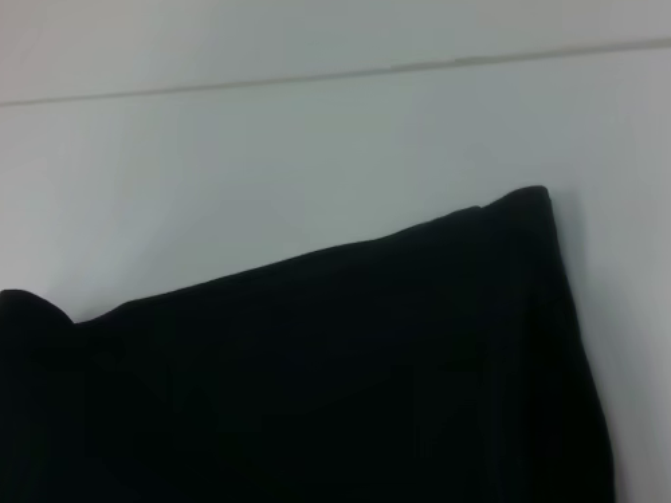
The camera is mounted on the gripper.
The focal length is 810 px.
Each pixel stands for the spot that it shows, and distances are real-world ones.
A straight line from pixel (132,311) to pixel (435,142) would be 0.153m long.
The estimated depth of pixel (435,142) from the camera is 0.345m.
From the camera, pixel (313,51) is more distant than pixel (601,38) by 0.089m.
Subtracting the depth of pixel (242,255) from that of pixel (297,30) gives 0.084m.
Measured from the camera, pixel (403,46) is 0.393m away.
